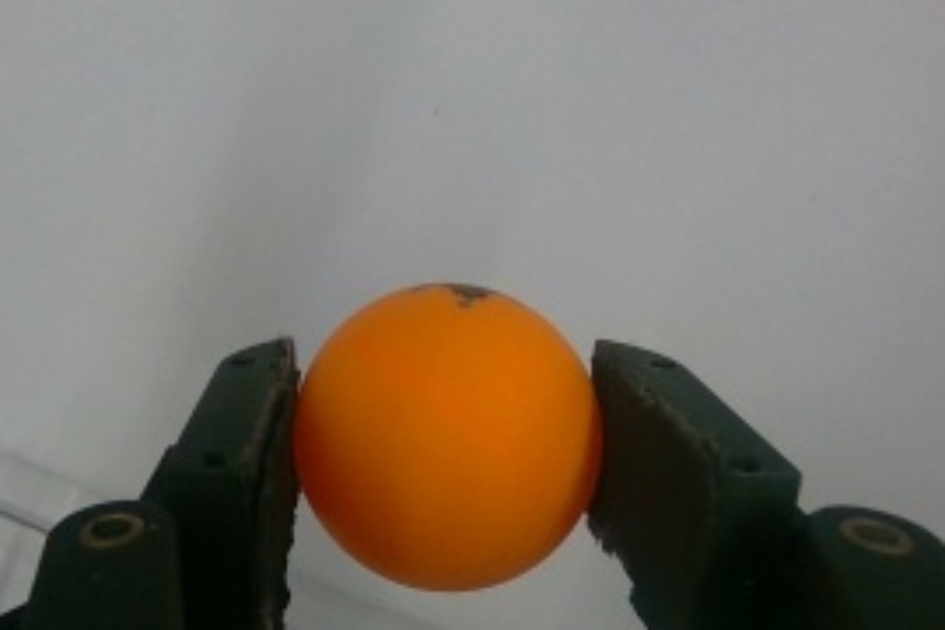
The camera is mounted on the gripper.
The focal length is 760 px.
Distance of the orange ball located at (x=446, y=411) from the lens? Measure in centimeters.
Around 7.7 cm.
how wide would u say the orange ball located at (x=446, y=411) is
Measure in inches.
Around 1.3 in.
